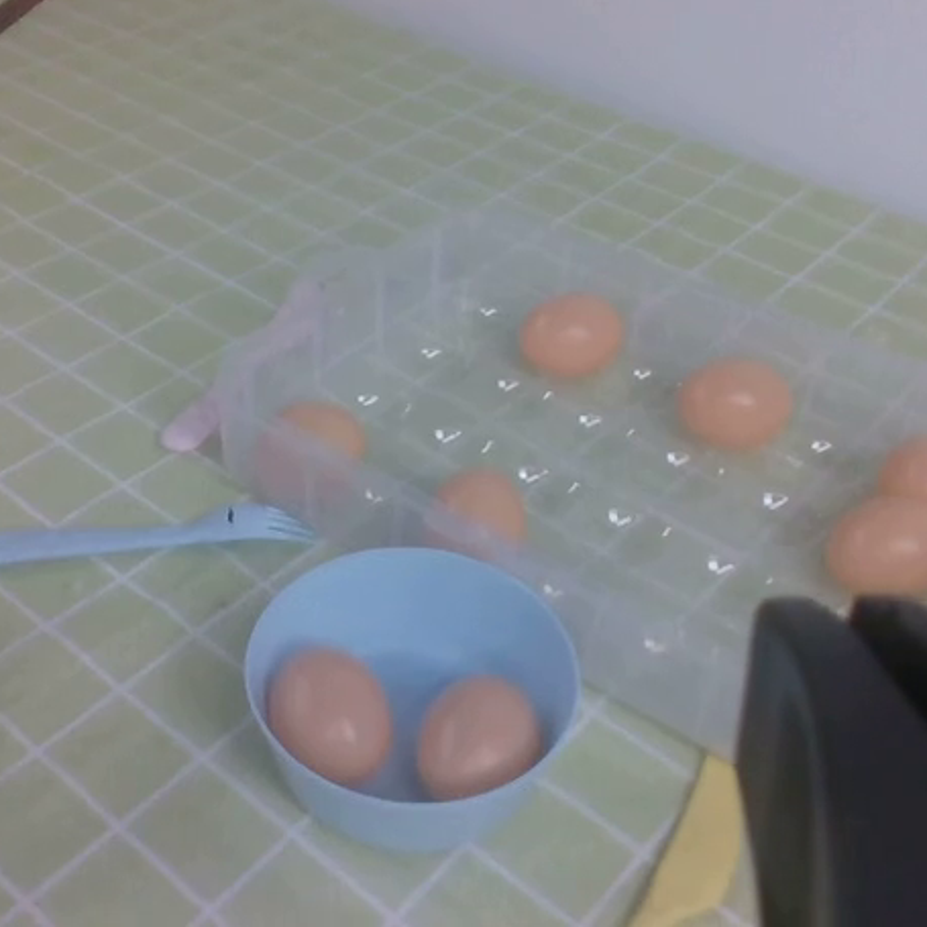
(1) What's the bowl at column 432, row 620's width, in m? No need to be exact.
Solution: around 0.12m
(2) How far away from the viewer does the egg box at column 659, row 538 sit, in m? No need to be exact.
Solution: around 0.56m
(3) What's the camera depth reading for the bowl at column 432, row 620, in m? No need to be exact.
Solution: around 0.50m
